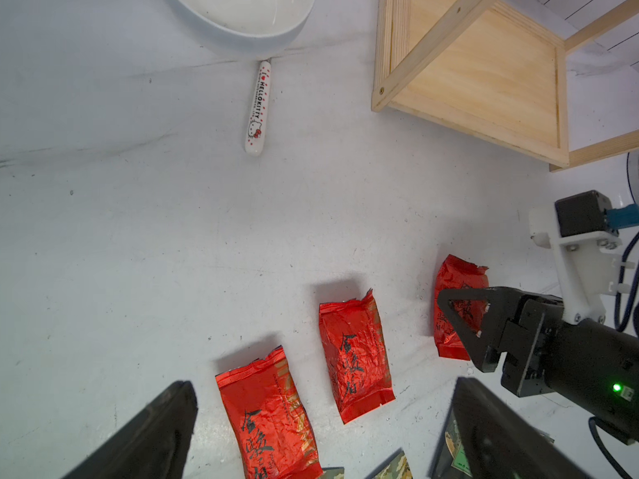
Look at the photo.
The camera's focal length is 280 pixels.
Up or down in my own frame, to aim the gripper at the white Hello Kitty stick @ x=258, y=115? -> up
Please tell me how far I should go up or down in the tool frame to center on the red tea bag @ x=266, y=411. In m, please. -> 0.123 meters down
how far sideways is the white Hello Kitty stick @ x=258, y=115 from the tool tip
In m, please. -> 0.051 meters left
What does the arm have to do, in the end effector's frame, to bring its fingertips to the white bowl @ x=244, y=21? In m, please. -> 0.065 meters left, 0.136 meters up, 0.240 meters forward
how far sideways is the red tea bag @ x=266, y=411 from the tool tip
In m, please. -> 0.039 meters left
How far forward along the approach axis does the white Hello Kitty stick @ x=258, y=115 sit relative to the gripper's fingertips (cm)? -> 19.7 centimeters
